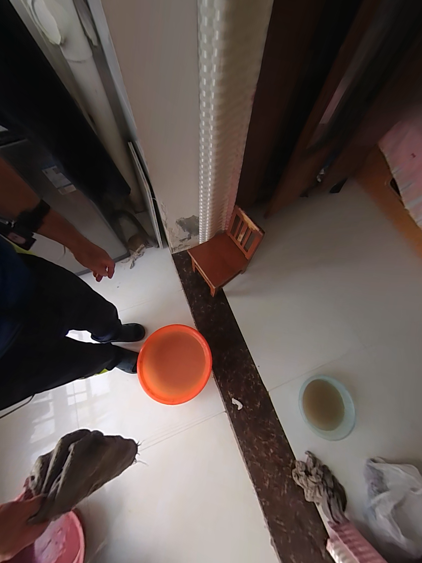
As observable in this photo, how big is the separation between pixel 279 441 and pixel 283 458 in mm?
78

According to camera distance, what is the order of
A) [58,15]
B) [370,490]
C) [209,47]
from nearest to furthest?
[209,47], [58,15], [370,490]

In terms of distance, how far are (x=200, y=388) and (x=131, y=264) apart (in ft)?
3.182

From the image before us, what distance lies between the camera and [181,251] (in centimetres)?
149.6

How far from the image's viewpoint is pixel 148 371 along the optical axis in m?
1.098

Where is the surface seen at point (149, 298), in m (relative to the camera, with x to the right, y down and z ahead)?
(-0.441, 0.120, 1.413)

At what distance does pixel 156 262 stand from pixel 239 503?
1485 millimetres

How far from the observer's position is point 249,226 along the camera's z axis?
1.037 metres

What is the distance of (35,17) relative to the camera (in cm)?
72.6

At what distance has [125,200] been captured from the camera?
1505 mm

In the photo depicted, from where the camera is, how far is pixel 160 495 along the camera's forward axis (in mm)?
1066

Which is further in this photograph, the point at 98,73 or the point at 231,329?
the point at 231,329

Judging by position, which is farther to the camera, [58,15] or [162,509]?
[162,509]

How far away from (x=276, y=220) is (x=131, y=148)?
1.136 meters

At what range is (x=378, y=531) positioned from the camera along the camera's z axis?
89.6 centimetres

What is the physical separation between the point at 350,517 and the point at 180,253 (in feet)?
5.822

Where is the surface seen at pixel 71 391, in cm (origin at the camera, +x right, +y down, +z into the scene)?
(-131.7, 104.3, 185.4)

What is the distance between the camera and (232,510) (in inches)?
40.28

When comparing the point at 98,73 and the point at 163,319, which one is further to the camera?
the point at 163,319

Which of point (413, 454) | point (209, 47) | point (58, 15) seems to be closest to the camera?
point (209, 47)

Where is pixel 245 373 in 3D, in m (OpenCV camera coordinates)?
(0.214, 0.567, 1.215)

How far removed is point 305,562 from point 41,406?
1.854 metres

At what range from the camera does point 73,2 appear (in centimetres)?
70.3
